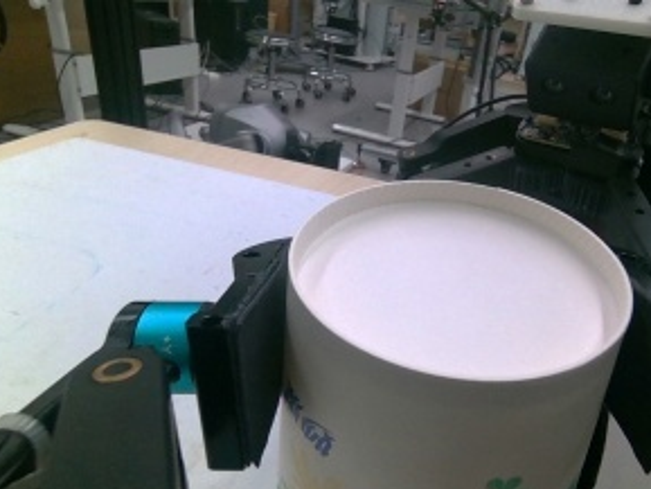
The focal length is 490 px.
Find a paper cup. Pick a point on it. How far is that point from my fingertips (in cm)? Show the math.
Where the fingertips would meet: at (431, 302), depth ≈ 11.4 cm
Paper cup: at (460, 294), depth ≈ 8.6 cm
Forward = object depth − fingertip depth = 8.6 − 11.4 = -2.8 cm
Right of the fingertips ≈ 0.3 cm
Down from the fingertips ≈ -0.3 cm
Distance = √(forward² + right² + down²) = √((-2.8)² + 0.3² + (-0.3)²) = 2.8 cm
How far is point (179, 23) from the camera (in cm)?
251.4
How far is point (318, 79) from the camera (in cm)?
369.0
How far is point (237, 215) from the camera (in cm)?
43.7
